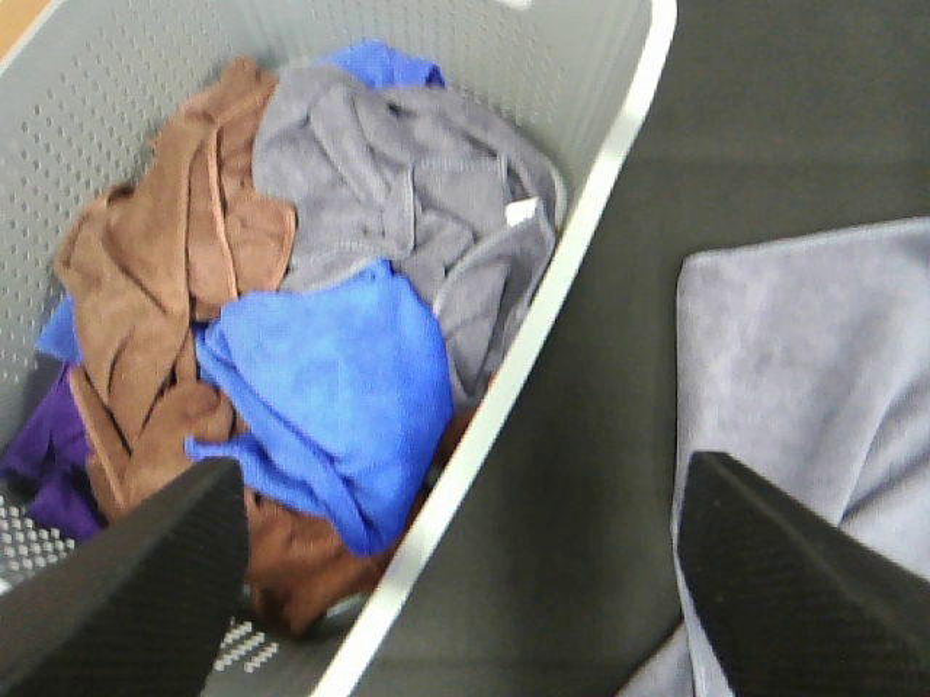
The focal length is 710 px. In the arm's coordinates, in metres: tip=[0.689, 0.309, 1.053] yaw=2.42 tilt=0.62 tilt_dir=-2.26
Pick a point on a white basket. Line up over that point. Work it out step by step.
White basket: pixel (98, 73)
Going straight down, the gripper lands at: (461, 506)
Gap right in the picture ≈ -0.188 m
Gap up in the picture ≈ 0.213 m
Picture right, in the arm's axes = (cos(yaw), sin(yaw)) = (cos(2.42), sin(2.42)) = (-0.751, 0.661)
Picture up, in the arm's axes = (-sin(yaw), cos(yaw)) = (-0.661, -0.751)
Move = gap right × picture right + gap up × picture up = -0.188 × (-0.751, 0.661) + 0.213 × (-0.661, -0.751) = (0.000, -0.284) m
New position = tip + move = (0.689, 0.309) + (0.000, -0.284) = (0.689, 0.025) m
Length of the move = √(0.000² + (-0.284)²) = 0.284 m
Lined up before moving (within 0.02 m)? 0.284 ≥ 0.02, so no
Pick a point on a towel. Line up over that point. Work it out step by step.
Towel: pixel (334, 373)
Going straight down, the gripper lands at: (461, 506)
Gap right in the picture ≈ -0.069 m
Gap up in the picture ≈ 0.068 m
Picture right, in the arm's axes = (cos(yaw), sin(yaw)) = (cos(2.42), sin(2.42)) = (-0.751, 0.661)
Picture up, in the arm's axes = (-sin(yaw), cos(yaw)) = (-0.661, -0.751)
Move = gap right × picture right + gap up × picture up = -0.069 × (-0.751, 0.661) + 0.068 × (-0.661, -0.751) = (0.007, -0.097) m
New position = tip + move = (0.689, 0.309) + (0.007, -0.097) = (0.696, 0.212) m
Length of the move = √(0.007² + (-0.097)²) = 0.097 m
Lined up before moving (within 0.02 m)? 0.097 ≥ 0.02, so no
